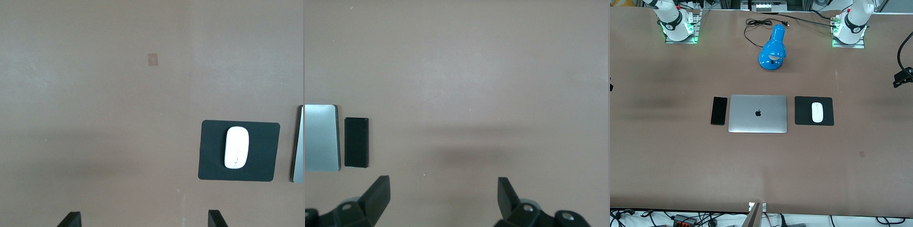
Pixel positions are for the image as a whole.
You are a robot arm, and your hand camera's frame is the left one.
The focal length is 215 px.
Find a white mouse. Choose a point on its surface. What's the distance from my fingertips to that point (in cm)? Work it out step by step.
Where the fingertips would meet: at (145, 214), depth ≈ 16.4 cm
White mouse: at (237, 147), depth ≈ 55.3 cm
Forward = object depth − fingertip depth = 55.3 − 16.4 = 38.9 cm
Right of the fingertips ≈ 21.2 cm
Down from the fingertips ≈ -2.8 cm
Total distance = √(forward² + right² + down²) = √(38.9² + 21.2² + (-2.8)²) = 44.4 cm
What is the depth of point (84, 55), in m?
0.525
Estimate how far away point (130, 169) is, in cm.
57.4
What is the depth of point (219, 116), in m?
0.553
